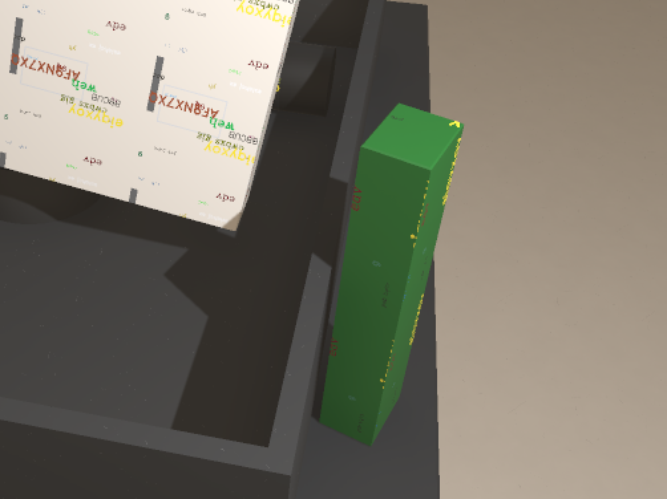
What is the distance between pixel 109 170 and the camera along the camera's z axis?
55.9 centimetres

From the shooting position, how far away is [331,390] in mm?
501

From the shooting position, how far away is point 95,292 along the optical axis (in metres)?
0.581

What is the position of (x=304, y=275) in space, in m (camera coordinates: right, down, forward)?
(-0.020, 0.018, 0.616)

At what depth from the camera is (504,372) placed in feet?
5.688

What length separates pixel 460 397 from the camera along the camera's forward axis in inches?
65.84

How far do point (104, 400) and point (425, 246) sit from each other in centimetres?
21.7

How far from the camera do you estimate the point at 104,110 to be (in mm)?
543

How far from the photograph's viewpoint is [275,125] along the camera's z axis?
75.7cm

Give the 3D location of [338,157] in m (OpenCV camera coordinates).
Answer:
(0.003, -0.055, 0.524)

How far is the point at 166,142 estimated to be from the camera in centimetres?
55.0

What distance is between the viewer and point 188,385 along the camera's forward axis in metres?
0.530

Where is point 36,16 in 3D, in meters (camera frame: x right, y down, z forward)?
(-0.180, -0.142, 0.520)
